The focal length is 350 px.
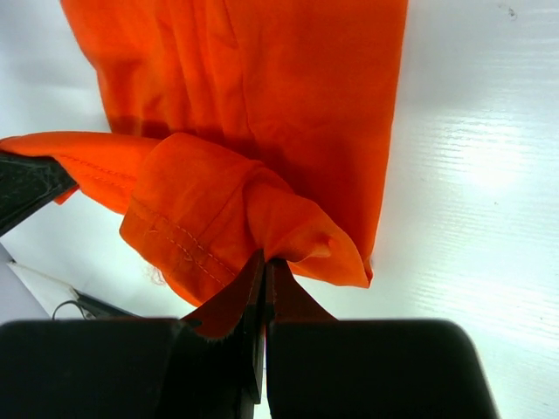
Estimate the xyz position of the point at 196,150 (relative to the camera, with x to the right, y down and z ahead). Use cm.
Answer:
(-4.2, -3.0, 17.0)

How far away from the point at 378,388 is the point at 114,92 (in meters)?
0.25

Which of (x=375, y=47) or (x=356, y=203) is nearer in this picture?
(x=375, y=47)

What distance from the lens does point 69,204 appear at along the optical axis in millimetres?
375

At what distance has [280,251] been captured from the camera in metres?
0.13

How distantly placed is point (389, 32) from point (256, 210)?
0.09 meters

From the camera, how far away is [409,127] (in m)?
0.16

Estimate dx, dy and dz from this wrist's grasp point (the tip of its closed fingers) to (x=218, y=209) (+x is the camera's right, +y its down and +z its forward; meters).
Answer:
(-0.023, -0.021, 0.005)

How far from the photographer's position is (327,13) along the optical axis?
145 mm

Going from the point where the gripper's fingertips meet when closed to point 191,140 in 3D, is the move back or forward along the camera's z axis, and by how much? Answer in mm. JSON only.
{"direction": "forward", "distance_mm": 27}

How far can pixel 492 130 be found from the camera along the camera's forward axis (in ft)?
0.48

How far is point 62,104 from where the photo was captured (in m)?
0.27

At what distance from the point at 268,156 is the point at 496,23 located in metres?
0.12

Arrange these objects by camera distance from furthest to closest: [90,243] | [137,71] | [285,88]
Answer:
[90,243] → [137,71] → [285,88]

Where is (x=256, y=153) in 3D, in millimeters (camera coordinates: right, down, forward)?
(-14, -34, 197)

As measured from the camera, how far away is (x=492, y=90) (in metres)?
0.14

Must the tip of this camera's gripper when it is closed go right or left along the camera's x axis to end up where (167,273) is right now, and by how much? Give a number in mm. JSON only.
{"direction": "left", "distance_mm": 47}

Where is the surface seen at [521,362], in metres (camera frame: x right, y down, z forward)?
(0.155, 0.097, 0.220)

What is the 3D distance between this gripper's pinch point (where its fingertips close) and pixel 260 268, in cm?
3.0

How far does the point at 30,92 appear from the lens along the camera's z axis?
0.926 feet

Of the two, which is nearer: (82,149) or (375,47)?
(375,47)

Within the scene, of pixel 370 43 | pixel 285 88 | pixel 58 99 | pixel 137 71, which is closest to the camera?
pixel 370 43

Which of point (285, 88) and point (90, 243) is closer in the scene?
point (285, 88)

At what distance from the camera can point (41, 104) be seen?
0.28 metres

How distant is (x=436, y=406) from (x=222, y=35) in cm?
17.8

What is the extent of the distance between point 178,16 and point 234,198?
0.331ft

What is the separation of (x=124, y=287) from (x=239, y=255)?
362mm
